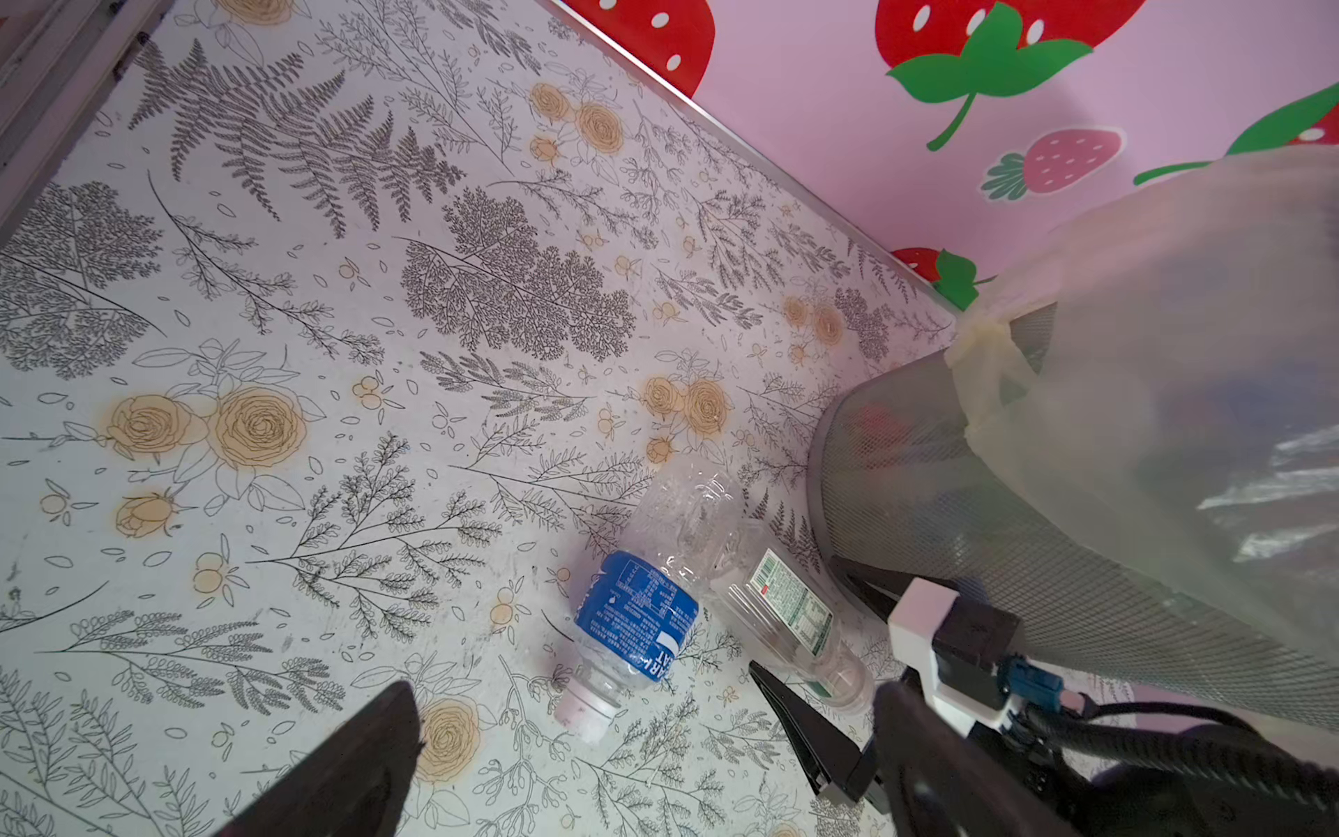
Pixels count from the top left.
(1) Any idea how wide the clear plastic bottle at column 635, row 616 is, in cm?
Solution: 6.1
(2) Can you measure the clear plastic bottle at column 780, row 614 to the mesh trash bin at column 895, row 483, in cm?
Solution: 12.1
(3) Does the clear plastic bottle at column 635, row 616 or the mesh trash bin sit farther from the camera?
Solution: mesh trash bin
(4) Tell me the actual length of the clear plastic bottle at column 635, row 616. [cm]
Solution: 19.3
